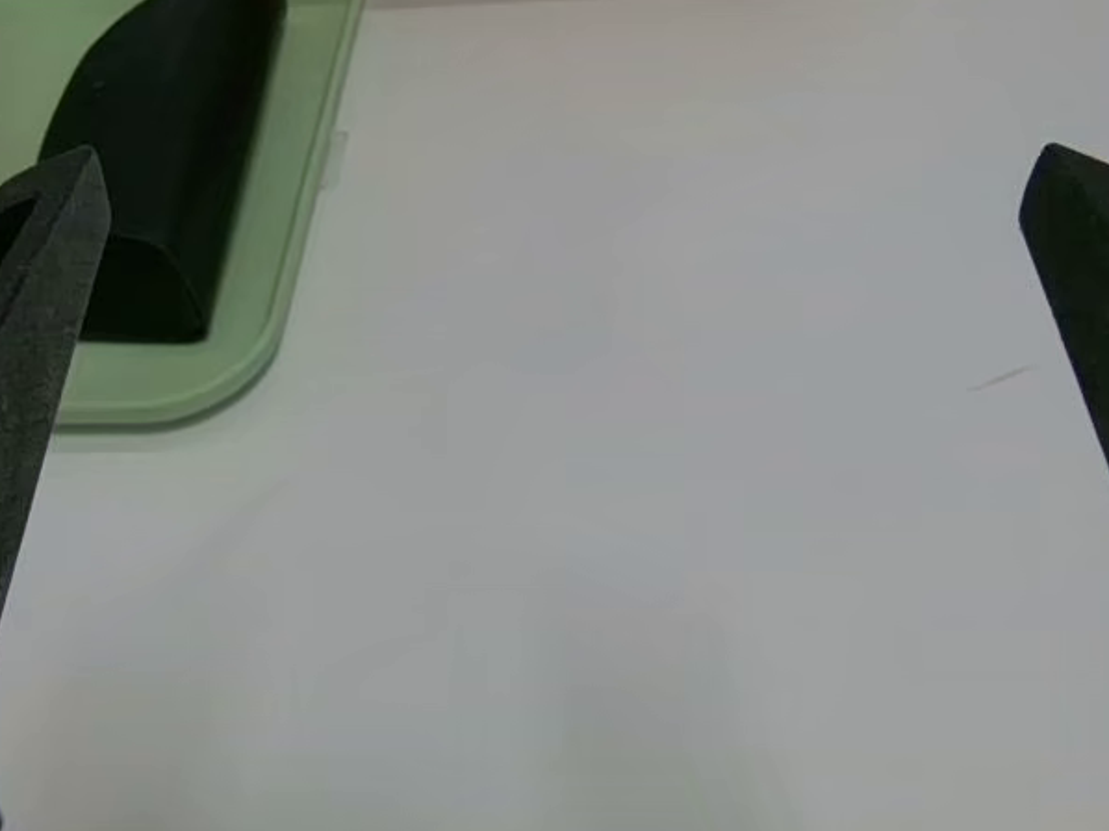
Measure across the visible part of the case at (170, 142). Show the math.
Physical span ≈ 6.6 cm
Endpoints: (55, 114), (247, 162)
Apparent span = sqrt((247 - 55)^2 + (162 - 114)^2) = 198 px
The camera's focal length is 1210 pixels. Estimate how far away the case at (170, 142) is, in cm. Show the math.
Depth = focal length * physical span / apparent span = 1210 * 6.6 / 198 = 40.3 cm
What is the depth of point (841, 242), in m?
0.356
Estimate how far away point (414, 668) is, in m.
0.268
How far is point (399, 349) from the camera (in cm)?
34.3
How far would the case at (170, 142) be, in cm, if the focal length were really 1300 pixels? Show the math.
Depth = focal length * physical span / apparent span = 1300 * 6.6 / 198 = 43.3 cm
